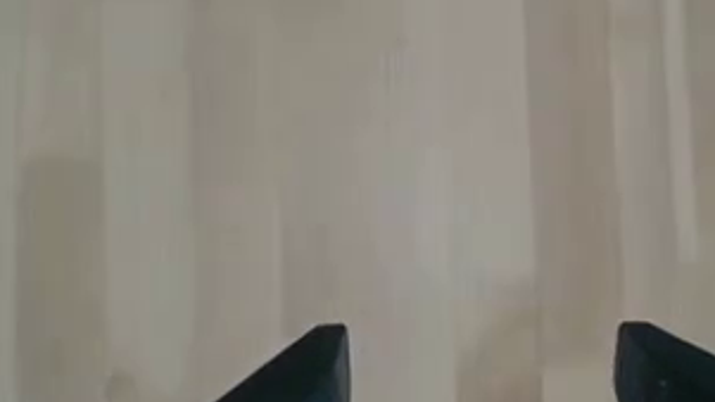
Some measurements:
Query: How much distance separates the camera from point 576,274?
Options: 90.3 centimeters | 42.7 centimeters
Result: 42.7 centimeters
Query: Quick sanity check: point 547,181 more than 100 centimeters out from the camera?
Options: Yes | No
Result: No
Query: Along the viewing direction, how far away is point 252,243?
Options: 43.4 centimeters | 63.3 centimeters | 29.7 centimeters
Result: 43.4 centimeters
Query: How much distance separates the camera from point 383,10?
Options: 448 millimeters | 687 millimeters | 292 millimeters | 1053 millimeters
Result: 448 millimeters
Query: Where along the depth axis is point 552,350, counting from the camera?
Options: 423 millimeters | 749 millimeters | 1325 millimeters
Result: 423 millimeters
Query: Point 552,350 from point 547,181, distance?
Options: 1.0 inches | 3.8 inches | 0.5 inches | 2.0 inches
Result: 3.8 inches
